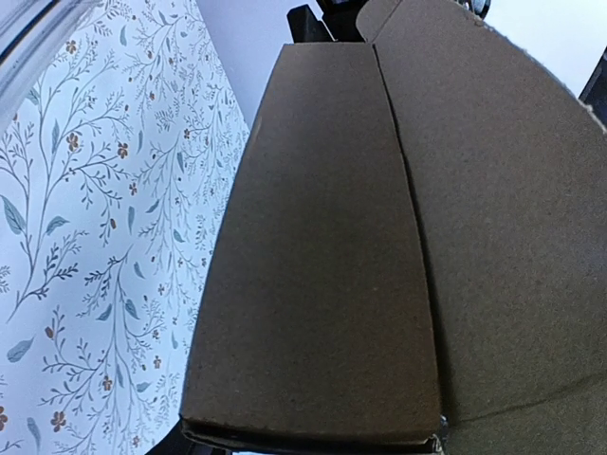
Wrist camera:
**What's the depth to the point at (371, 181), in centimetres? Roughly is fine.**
About 9 centimetres.

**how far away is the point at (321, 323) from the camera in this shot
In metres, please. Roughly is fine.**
About 0.06 metres.

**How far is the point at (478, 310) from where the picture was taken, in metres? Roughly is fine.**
About 0.05 metres.

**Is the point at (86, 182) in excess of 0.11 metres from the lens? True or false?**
True.

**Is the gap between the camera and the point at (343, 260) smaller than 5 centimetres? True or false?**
False.

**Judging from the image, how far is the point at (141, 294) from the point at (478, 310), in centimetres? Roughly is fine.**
About 37 centimetres.

